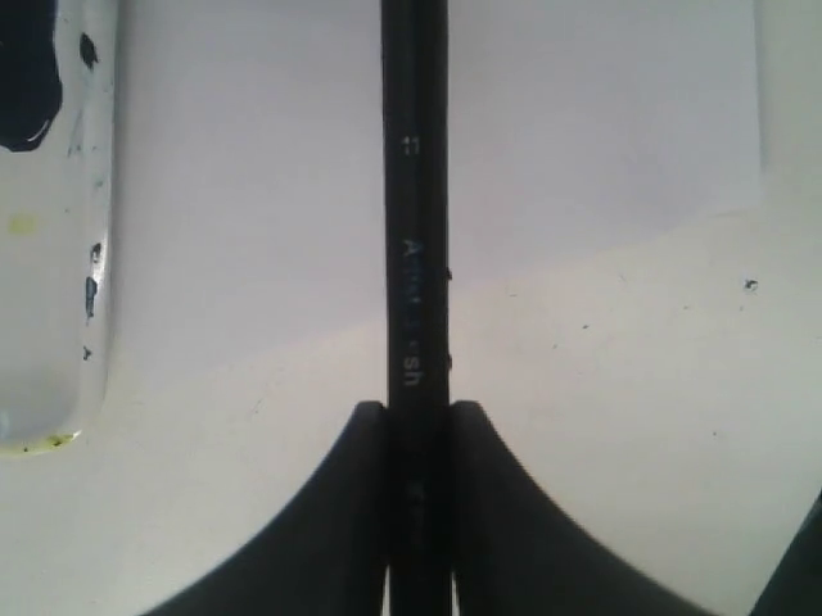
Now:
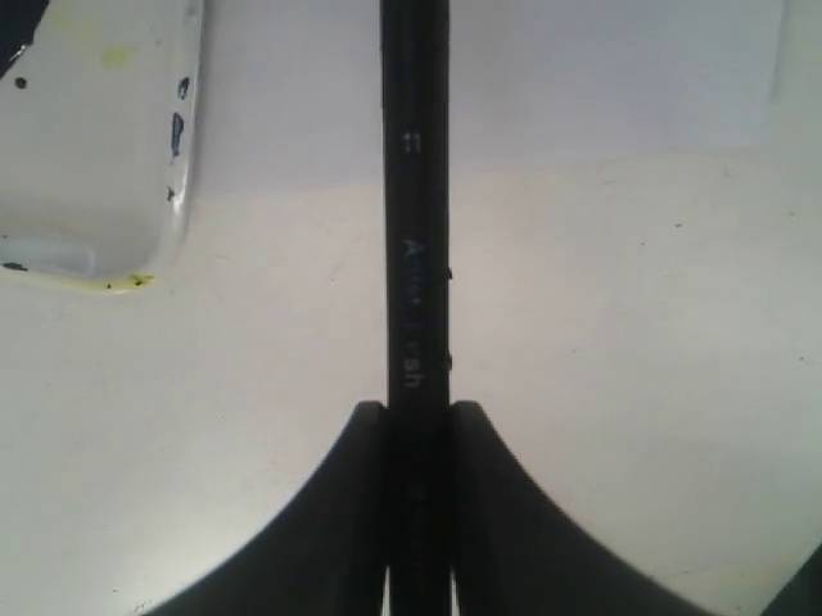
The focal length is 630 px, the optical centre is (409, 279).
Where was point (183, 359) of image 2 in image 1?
[109, 513]
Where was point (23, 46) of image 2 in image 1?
out of view
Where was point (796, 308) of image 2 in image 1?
[704, 397]
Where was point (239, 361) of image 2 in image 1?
[170, 507]
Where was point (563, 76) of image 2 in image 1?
[467, 212]
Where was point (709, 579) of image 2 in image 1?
out of view
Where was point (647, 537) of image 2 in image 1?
out of view
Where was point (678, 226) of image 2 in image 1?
[588, 334]
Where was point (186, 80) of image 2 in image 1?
[98, 245]
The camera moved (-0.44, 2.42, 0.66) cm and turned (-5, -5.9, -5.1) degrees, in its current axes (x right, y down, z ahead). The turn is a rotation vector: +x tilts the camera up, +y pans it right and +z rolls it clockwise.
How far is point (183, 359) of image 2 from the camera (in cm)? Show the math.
In image 1: (109, 513)
Lens distortion: small
Corrected for the turn = (109, 513) rotated by (5, 5.9, 5.1) degrees = (176, 421)
Parallax in y = 421 - 359 = 62 px
Pixels from centre = 421 - 279 = 142 px
Depth = (focal length * move down - pixels from centre * move ahead) / parallax = (630 * 2.42 - 142 * 0.66) / 62 = (1524.6 - 93.72) / 62 = 1430.88 / 62 = 23.1 cm
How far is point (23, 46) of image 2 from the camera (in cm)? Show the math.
In image 1: out of view, so can't triangulate
Depth: about 18.6 cm
